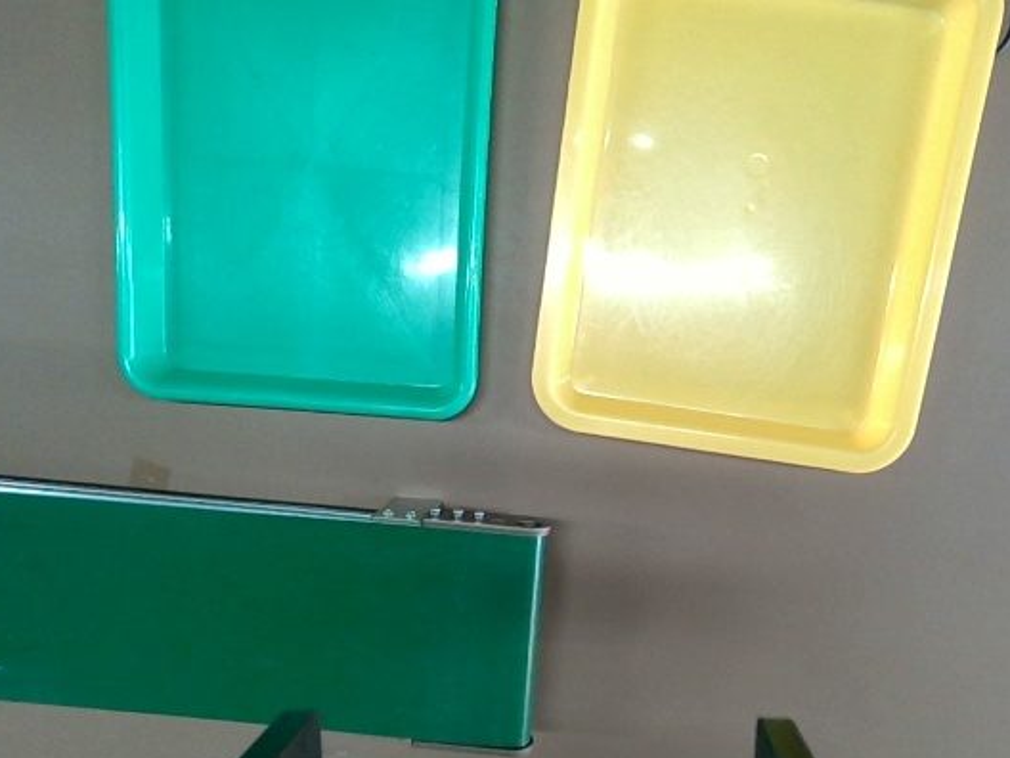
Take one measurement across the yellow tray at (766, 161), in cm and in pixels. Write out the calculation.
Real size ≈ 26.2 cm
Opposite edges: (558, 186), (952, 239)
Size in the image = √((952 - 558)² + (239 - 186)²) = 398 px
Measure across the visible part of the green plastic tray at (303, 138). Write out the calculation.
Real size ≈ 25.1 cm
Opposite edges: (115, 209), (483, 209)
Size in the image = 483 - 115 = 368 px
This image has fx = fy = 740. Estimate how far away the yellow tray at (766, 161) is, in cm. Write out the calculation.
Depth = focal length · real size / size in the image = 740 · 26.2 / 398 = 48.7 cm
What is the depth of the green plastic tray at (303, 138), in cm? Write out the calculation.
Depth = focal length · real size / size in the image = 740 · 25.1 / 368 = 50.5 cm
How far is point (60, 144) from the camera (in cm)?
51.6
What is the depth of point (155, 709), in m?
0.505
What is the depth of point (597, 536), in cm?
55.0
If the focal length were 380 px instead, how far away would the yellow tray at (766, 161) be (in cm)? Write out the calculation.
Depth = focal length · real size / size in the image = 380 · 26.2 / 398 = 25.0 cm
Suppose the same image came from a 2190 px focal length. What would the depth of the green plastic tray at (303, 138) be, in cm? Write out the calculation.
Depth = focal length · real size / size in the image = 2190 · 25.1 / 368 = 149.4 cm
